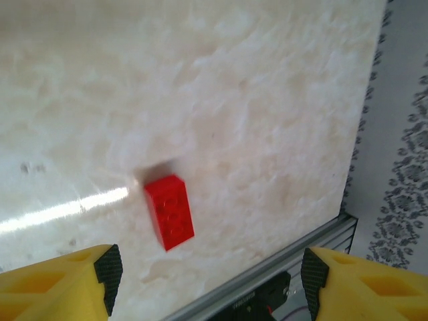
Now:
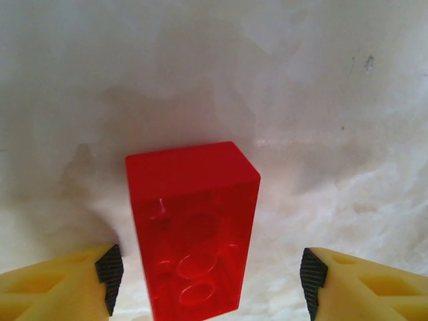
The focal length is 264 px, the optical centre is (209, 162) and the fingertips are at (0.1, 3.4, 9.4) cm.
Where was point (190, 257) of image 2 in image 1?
[170, 214]
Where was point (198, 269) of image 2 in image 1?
[173, 219]
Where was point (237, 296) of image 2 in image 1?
[191, 229]
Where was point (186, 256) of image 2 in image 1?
[169, 214]
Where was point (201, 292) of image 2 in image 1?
[177, 230]
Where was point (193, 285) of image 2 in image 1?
[174, 228]
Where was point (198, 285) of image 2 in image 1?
[175, 228]
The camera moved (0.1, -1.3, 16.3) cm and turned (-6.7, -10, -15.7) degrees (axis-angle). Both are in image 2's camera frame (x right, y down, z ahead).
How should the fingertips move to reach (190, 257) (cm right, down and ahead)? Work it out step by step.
Match in image 1: (170, 214)
Lens distortion: small
With the camera's turn undone = (170, 214) rotated by (6.7, 10, 15.7) degrees = (208, 176)
Shift in y = 176 − 257 = -81 px
Pixels from centre = 176 − 162 = 14 px
Depth = (focal length × move down − pixels from centre × move ahead) ÷ shift = (264 × (-1.3) − 14 × 16.3) ÷ (-81) = (-343.2 − 228.2) ÷ (-81) = -571.4 ÷ (-81) = 7.1 cm
Right of the camera = (x − centre x) × depth ÷ focal length = (190 − 209) × 7.1 ÷ 264 = -0.5 cm
Down from the camera = (y − centre y) × depth ÷ focal length = (257 − 162) × 7.1 ÷ 264 = 2.6 cm
From the fingertips = (right, down, depth) − fingertips = (-0.5, 2.6, 7.1) − (0.1, 3.4, 9.4) = (-0.6, -0.8, -2.3) cm
Between the fingers? no
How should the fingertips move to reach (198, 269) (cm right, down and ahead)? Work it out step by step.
Match in image 1: (173, 219)
Lens distortion: small
With the camera's turn undone = (173, 219) rotated by (6.7, 10, 15.7) degrees = (209, 182)
Shift in y = 182 − 269 = -87 px
Pixels from centre = 182 − 162 = 20 px
Depth = (focal length × move down − pixels from centre × move ahead) ÷ shift = (264 × (-1.3) − 20 × 16.3) ÷ (-87) = (-343.2 − 326) ÷ (-87) = -669.2 ÷ (-87) = 7.7 cm
Right of the camera = (x − centre x) × depth ÷ focal length = (198 − 209) × 7.7 ÷ 264 = -0.3 cm
Down from the camera = (y − centre y) × depth ÷ focal length = (269 − 162) × 7.7 ÷ 264 = 3.1 cm
From the fingertips = (right, down, depth) − fingertips = (-0.3, 3.1, 7.7) − (0.1, 3.4, 9.4) = (-0.4, -0.3, -1.7) cm
Between the fingers? maybe
